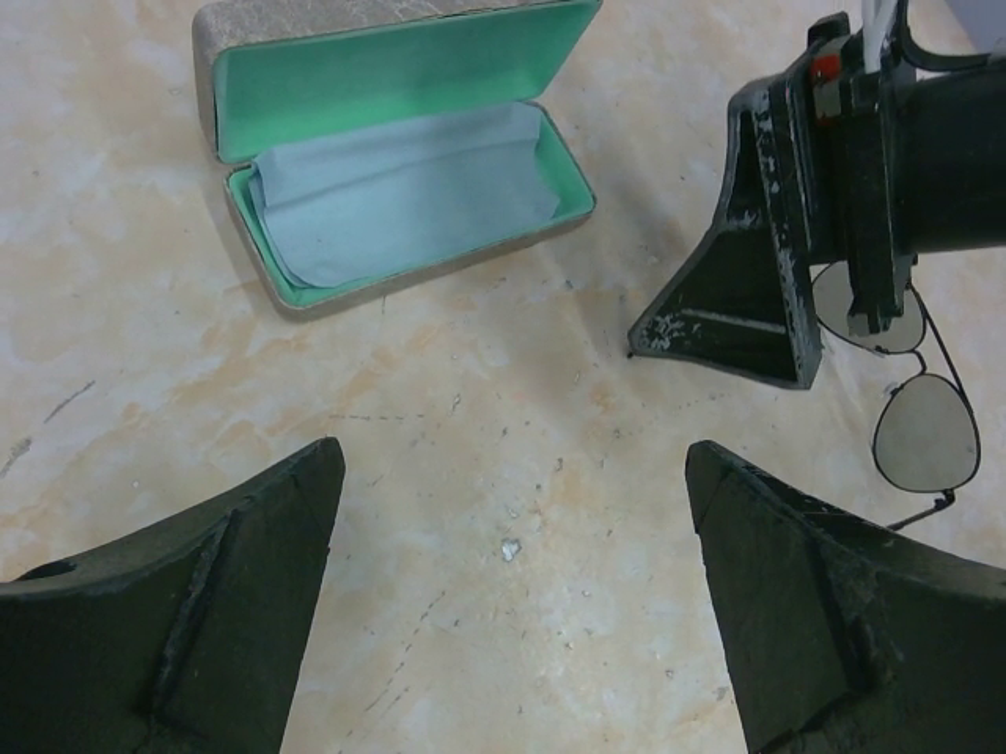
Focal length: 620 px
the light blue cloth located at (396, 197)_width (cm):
6
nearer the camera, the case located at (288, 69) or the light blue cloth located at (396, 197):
case
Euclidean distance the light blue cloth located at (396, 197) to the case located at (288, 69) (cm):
7
